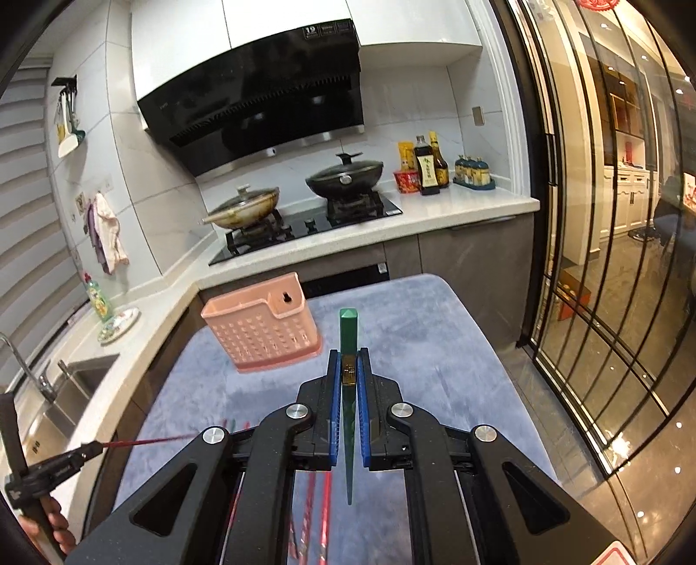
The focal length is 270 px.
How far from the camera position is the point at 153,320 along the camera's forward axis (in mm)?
655

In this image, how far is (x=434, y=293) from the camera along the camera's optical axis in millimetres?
566

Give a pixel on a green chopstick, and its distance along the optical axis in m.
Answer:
(348,335), 0.110 m

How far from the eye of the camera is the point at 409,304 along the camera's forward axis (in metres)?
0.554

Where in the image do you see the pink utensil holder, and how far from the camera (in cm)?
[265,332], 44.7 cm

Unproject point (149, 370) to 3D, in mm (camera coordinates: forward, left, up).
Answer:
(538, 519, -202)

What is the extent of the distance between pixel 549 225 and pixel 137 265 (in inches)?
65.16

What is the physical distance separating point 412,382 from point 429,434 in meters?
0.343

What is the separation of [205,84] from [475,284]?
4.306ft

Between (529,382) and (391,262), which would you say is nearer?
(391,262)

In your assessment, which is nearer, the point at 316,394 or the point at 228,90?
the point at 316,394

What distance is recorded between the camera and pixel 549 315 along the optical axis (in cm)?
97.0

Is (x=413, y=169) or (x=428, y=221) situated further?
(x=413, y=169)

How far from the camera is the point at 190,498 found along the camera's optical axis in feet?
0.125

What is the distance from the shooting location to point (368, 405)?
8.0 cm

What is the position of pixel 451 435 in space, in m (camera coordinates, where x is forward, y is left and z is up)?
(0.067, -0.030, -0.042)

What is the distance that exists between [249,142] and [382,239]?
31.72 inches

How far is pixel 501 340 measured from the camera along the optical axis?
1193 mm

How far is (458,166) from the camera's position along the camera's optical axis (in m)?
1.155
